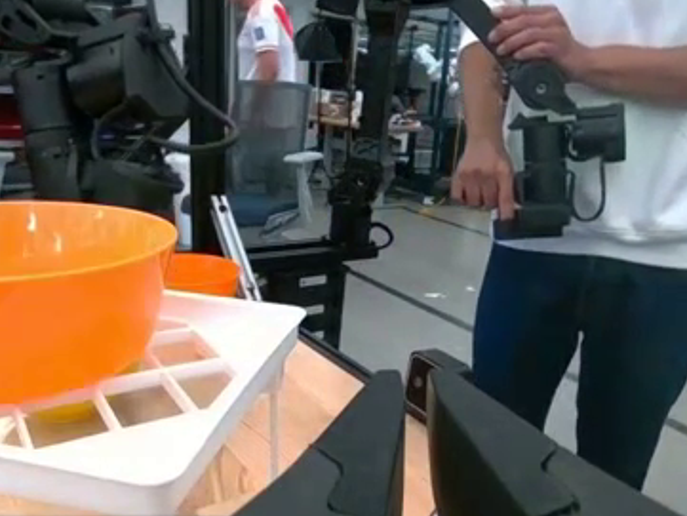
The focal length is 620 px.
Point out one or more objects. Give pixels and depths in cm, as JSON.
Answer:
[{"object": "person", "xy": [644, 119], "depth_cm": 74.1}]

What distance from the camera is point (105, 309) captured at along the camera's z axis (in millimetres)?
208

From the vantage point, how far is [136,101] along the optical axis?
0.455m

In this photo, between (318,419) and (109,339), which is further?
(318,419)

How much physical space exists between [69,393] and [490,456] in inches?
7.10

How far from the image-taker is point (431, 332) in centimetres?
275.3

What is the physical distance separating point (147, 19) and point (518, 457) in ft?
1.570

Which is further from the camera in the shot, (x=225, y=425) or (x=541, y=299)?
(x=541, y=299)

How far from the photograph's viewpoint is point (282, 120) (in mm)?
3101

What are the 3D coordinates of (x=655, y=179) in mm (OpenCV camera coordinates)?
(386, -96, 753)

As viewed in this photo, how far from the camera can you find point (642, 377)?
842mm

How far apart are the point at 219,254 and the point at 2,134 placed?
11.302ft

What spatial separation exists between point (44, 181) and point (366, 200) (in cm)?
51.2

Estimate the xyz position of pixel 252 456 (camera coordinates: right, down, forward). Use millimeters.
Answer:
(-64, 140, 430)

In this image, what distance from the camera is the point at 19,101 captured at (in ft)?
1.581

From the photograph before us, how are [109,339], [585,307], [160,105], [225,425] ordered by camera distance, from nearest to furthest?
[225,425], [109,339], [160,105], [585,307]

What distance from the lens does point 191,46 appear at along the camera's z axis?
745mm

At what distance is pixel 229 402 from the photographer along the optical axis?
198 mm
